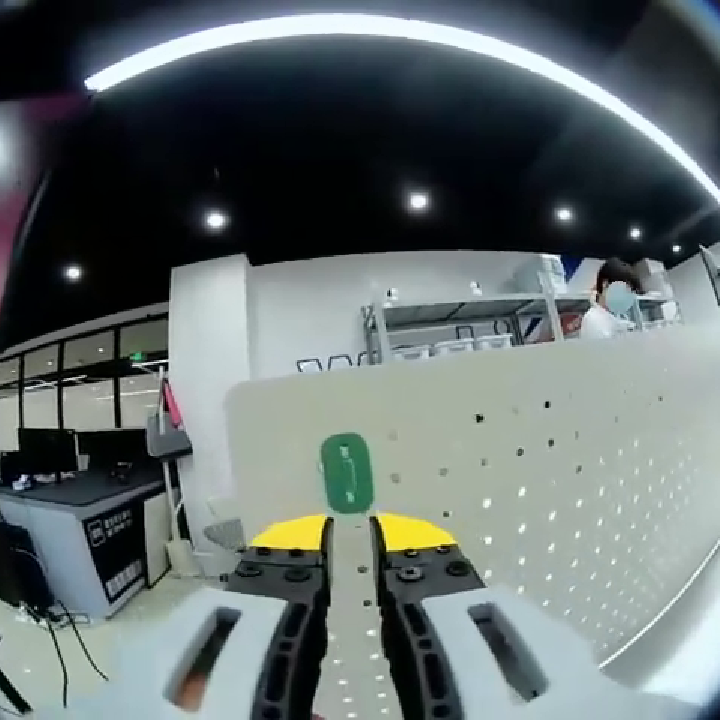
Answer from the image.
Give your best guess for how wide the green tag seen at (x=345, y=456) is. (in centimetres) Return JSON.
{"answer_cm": 2.5}

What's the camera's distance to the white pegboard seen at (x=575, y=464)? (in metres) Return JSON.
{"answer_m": 0.166}

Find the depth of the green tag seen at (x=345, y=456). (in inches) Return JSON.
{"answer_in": 6.4}

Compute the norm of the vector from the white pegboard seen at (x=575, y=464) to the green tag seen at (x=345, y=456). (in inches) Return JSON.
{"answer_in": 6.1}

